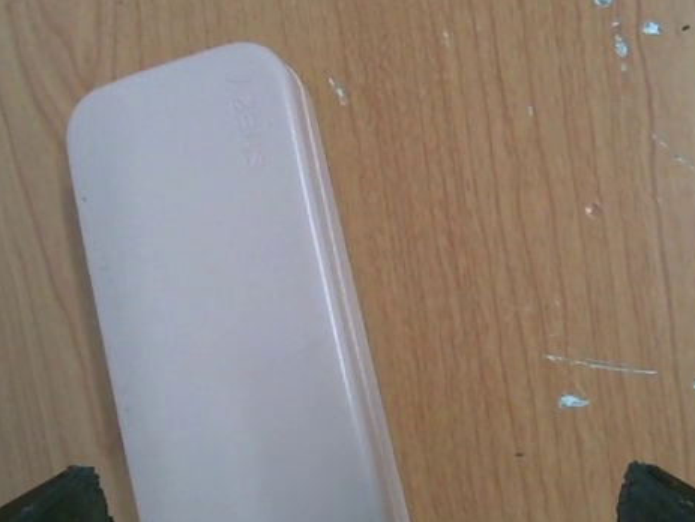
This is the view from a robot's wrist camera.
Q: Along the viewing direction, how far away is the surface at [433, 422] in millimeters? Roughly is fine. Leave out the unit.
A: 172
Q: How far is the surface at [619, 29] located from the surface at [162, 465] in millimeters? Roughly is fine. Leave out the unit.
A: 175
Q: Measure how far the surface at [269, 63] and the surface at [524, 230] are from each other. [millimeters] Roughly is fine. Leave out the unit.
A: 85
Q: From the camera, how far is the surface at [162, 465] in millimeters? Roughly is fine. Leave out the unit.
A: 155
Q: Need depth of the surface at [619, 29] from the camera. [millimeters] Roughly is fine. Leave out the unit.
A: 167
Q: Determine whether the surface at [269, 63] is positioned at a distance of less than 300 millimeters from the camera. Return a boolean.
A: true
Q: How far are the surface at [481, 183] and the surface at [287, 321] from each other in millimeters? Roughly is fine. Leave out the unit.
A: 70
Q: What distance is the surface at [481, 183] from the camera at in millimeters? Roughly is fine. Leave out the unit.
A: 173
